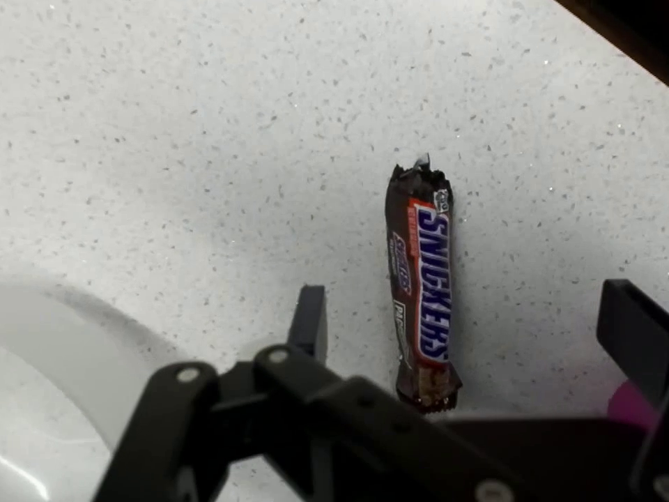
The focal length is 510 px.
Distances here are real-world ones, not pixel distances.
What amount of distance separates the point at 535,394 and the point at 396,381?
0.077m

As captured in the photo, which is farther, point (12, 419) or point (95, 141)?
point (12, 419)

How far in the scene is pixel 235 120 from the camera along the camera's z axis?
255 millimetres

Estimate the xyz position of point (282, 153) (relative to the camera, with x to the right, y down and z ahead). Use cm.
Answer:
(-2.5, -4.8, 25.7)

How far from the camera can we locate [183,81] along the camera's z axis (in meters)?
0.253

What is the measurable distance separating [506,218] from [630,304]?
11.7cm

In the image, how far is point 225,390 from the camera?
11.4 cm

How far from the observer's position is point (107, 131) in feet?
0.870

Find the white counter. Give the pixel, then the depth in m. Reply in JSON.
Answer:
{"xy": [125, 153], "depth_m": 0.267}

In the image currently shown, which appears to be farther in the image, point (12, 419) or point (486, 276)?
point (12, 419)

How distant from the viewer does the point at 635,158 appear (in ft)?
0.769

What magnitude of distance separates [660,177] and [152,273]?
0.863 ft

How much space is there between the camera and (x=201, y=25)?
24.5cm

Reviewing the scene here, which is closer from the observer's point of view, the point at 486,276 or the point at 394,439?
the point at 394,439

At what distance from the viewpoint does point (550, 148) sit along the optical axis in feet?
0.783

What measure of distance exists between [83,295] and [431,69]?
0.221 m

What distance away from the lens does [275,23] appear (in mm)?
240

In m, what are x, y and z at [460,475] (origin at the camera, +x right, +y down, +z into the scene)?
(0.018, 0.032, 0.072)

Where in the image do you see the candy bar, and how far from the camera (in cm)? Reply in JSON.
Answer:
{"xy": [421, 289], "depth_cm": 24.0}
